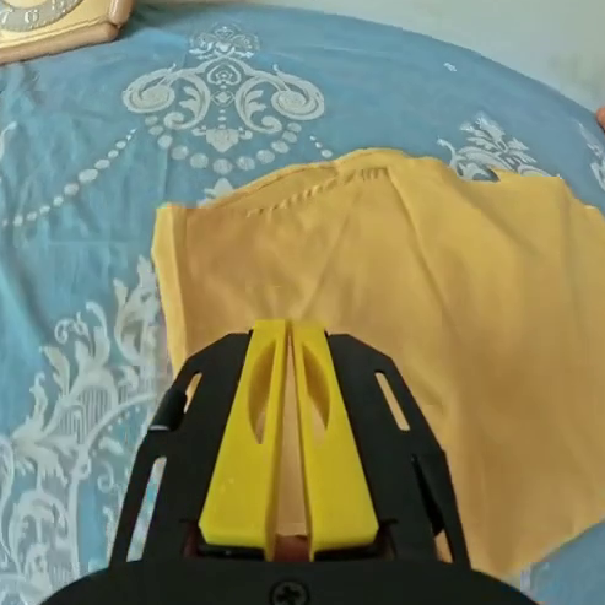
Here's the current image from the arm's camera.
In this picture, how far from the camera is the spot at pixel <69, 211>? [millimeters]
427
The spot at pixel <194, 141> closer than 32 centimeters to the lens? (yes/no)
No.
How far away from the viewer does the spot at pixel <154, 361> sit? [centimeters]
36.2
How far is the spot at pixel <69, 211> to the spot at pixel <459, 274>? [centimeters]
56.6
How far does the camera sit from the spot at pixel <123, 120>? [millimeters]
524
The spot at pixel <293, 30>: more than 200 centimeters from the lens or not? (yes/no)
No.
